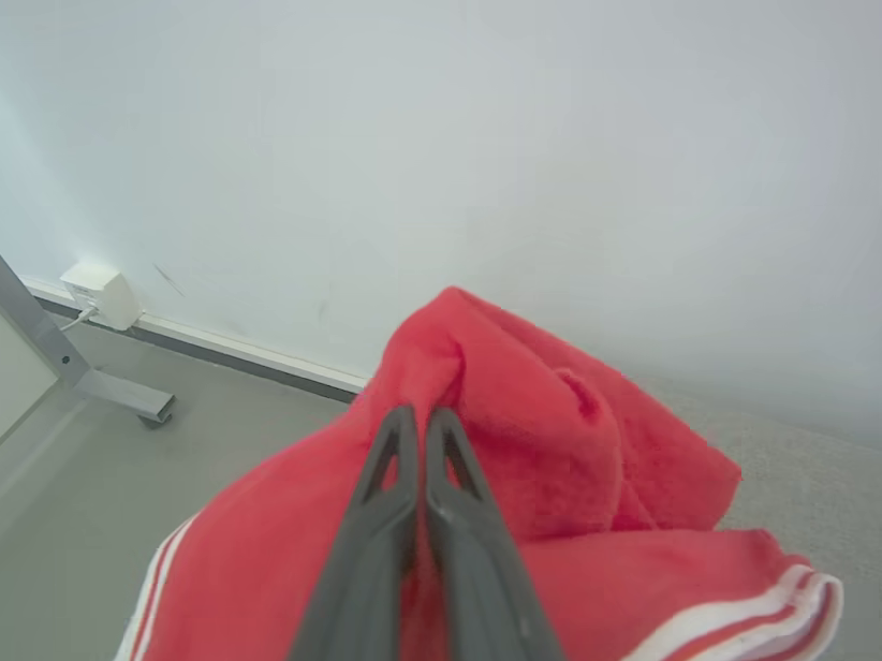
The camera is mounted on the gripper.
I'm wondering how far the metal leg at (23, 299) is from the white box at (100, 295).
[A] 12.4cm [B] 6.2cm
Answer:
A
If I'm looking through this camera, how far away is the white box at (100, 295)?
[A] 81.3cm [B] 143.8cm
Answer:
A
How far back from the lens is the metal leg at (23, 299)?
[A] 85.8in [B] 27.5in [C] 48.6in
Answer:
B
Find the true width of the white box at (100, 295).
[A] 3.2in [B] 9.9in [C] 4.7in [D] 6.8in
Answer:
C
